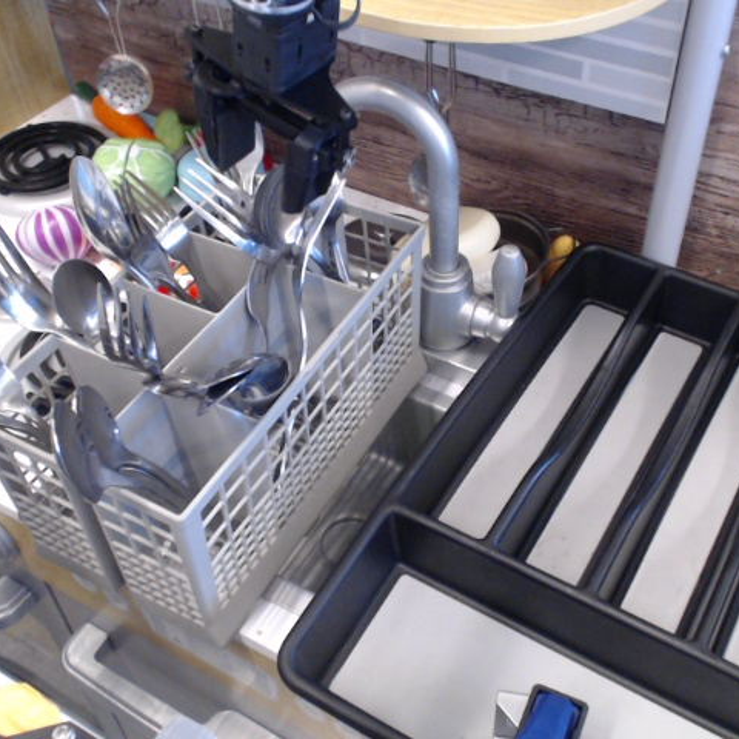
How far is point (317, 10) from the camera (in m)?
0.429
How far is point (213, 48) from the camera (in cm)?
45.6
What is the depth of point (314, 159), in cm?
45.5
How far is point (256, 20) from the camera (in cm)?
40.6
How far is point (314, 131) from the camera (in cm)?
44.9
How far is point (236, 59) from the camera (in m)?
0.441
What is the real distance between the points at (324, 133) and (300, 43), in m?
0.041
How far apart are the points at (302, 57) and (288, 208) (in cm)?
8.0
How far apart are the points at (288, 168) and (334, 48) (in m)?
0.063
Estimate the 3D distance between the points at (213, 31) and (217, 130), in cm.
4.8
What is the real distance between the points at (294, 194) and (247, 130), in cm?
5.8
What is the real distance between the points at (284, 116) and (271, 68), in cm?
3.5
